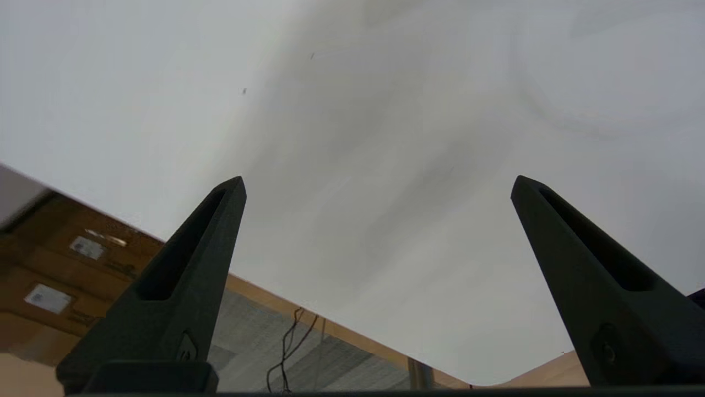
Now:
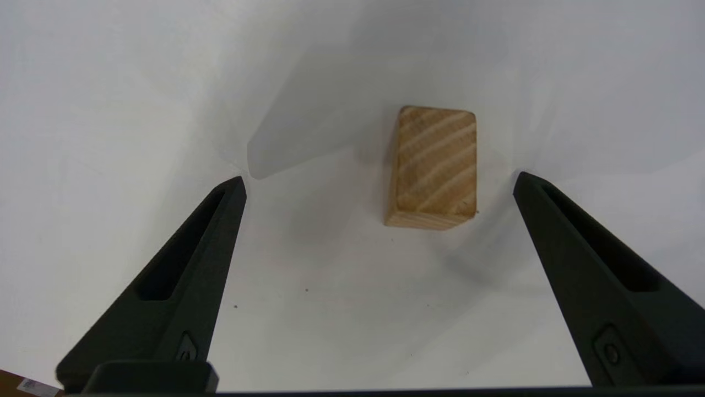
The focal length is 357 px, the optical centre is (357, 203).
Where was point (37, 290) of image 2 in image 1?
[67, 79]
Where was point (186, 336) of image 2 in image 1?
on the gripper
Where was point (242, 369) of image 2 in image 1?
[248, 178]
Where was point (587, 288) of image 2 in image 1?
on the gripper
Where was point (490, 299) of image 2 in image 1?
[471, 87]
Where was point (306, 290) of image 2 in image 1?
[310, 76]
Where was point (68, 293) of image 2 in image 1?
[95, 82]
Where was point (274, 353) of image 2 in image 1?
[278, 157]
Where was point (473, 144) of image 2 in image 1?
out of view
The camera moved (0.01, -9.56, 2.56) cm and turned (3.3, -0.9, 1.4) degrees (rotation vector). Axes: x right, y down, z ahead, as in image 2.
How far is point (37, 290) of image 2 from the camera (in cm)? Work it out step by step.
Match in image 1: (67, 79)
Lens distortion: small
Without the rotation = (67, 79) rotated by (-3.3, 0.9, -1.4) degrees = (78, 110)
Disparity in y = 110 - 290 = -180 px
Pixels from centre = 110 - 203 = -93 px
Depth = (focal length × move down - pixels from centre × move ahead) / disparity = (357 × (-9.56) - (-93) × 2.56) / (-180) = (-3412.92 - (-238.08)) / (-180) = -3174.84 / (-180) = 17.6 cm
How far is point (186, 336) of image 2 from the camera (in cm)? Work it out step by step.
Match in image 1: it moves with the camera, so can't triangulate
Depth by eye ≈ 7.5 cm
